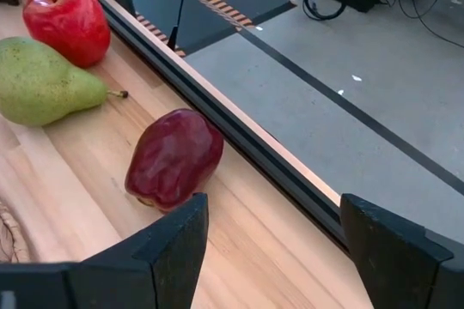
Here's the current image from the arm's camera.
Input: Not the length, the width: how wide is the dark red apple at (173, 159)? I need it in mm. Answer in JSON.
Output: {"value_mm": 64}
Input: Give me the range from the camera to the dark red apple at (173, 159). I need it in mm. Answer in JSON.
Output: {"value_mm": 209}
